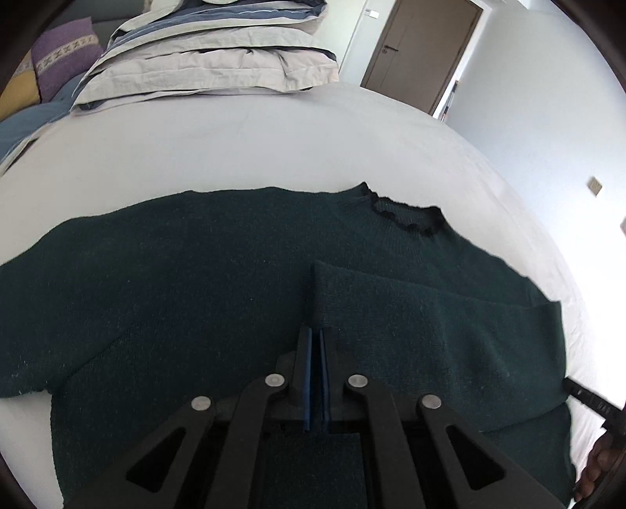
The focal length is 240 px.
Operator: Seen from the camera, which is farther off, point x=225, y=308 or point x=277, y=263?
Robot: Point x=277, y=263
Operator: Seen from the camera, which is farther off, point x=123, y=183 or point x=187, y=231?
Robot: Point x=123, y=183
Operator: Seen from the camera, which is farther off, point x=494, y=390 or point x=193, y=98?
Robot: Point x=193, y=98
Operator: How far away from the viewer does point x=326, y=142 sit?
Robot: Around 312 millimeters
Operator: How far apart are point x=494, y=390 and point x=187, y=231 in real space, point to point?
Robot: Around 252 millimeters
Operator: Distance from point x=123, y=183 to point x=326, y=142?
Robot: Around 272 millimeters
